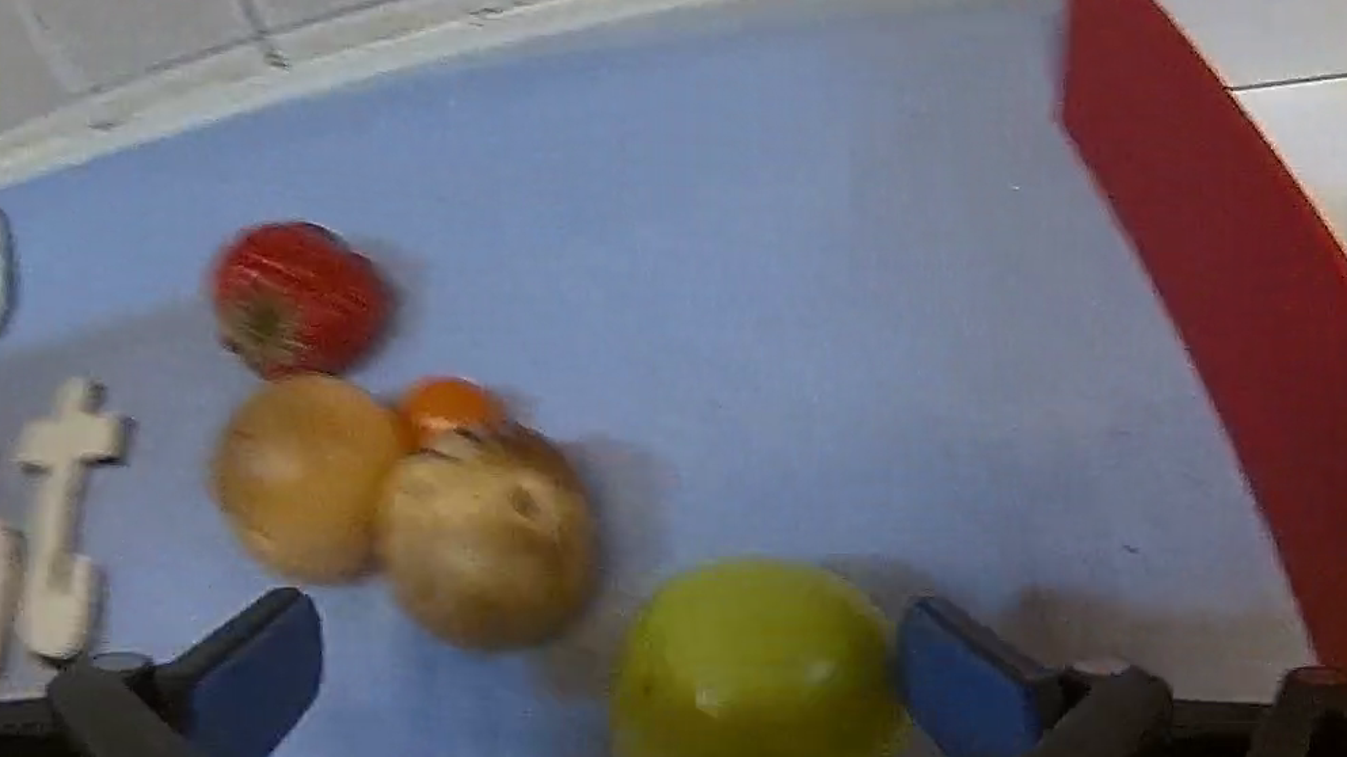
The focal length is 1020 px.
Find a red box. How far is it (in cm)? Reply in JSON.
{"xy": [1289, 357], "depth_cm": 16.5}
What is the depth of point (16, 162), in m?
0.332
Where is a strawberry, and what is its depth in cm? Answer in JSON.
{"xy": [299, 296], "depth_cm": 24.2}
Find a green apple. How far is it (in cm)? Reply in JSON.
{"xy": [753, 696], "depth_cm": 15.0}
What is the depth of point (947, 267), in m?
0.240
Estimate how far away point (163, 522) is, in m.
0.240
